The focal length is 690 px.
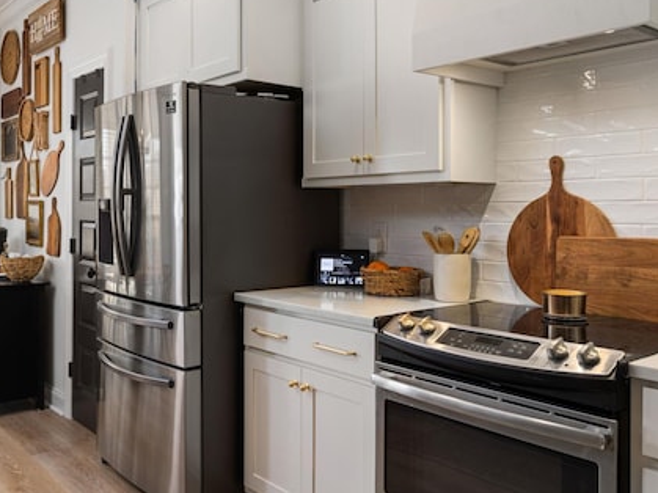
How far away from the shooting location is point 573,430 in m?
1.66

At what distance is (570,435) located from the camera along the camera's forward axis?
166cm

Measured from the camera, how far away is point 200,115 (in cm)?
270

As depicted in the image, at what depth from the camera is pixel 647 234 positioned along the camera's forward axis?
221 centimetres

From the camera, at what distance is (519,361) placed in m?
1.77

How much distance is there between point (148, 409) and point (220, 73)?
147cm

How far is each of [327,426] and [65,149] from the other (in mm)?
2722

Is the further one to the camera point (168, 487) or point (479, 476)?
point (168, 487)

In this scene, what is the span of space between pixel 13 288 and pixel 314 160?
2.39 meters

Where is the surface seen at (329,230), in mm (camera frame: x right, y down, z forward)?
(-2, -78, 3181)

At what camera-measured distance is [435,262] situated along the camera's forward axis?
2629mm

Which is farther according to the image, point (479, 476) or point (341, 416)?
point (341, 416)

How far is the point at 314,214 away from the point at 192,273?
26.5 inches

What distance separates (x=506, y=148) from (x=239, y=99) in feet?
3.57

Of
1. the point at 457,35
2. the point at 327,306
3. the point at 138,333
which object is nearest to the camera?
the point at 457,35

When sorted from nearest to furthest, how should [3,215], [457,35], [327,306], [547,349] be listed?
[547,349] → [457,35] → [327,306] → [3,215]

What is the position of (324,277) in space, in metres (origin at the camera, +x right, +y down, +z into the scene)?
(-0.02, 0.13, 3.04)

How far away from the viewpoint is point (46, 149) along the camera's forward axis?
14.7 ft

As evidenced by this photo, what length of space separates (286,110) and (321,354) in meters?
1.12

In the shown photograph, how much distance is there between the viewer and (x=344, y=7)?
9.04 ft

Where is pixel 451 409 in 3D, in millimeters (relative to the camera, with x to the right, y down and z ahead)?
(337, 447, 1943)

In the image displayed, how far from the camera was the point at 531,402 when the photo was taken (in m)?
1.75

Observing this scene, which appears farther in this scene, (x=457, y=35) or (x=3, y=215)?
(x=3, y=215)
